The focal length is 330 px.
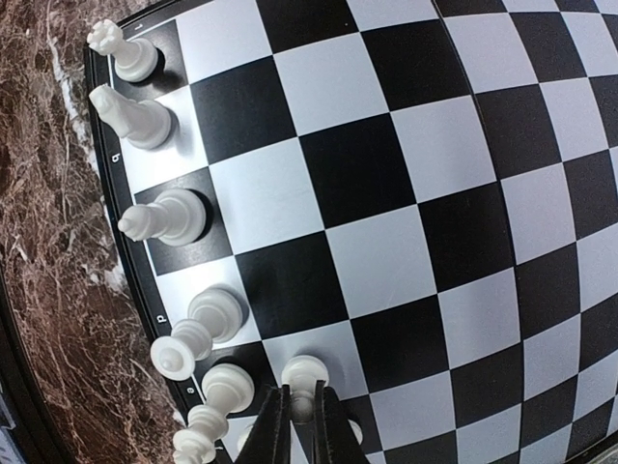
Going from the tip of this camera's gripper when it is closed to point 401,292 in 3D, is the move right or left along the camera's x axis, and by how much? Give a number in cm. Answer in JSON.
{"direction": "right", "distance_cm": 3.3}

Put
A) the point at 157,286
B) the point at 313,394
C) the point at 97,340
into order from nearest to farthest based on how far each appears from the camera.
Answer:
the point at 313,394, the point at 157,286, the point at 97,340

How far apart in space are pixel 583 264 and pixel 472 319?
56 millimetres

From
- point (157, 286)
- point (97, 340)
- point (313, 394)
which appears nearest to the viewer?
point (313, 394)

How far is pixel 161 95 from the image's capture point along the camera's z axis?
107mm

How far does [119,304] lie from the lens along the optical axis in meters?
0.134

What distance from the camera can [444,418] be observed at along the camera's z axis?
0.110 m

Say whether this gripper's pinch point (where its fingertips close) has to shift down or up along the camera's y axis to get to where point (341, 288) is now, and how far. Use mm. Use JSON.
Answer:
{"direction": "up", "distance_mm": 34}

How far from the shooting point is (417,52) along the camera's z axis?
0.324ft

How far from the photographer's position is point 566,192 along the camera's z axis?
0.322 feet

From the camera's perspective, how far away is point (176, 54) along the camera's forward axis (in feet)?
0.345

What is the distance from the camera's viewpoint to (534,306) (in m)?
0.103

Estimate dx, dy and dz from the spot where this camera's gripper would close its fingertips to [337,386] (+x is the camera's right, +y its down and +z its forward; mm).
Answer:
(13, 4, 18)

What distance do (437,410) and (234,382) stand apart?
7.9 cm

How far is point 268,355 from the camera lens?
11.2cm

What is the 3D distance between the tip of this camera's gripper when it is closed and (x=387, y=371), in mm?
35

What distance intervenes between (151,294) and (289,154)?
0.072 meters

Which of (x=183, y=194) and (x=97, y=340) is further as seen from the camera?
(x=97, y=340)

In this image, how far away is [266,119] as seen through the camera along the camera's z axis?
0.105 m

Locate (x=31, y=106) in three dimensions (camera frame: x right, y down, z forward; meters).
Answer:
(-0.146, -0.068, 0.129)

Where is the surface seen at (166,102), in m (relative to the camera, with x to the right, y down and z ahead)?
(-0.048, -0.047, 0.107)

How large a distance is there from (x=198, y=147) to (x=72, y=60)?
0.332 feet

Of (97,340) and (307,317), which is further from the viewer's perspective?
(97,340)

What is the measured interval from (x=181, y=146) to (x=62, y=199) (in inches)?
3.11

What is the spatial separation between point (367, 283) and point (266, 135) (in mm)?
59

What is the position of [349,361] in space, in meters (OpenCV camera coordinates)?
(0.017, 0.045, 0.110)

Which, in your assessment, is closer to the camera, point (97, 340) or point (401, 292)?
point (401, 292)
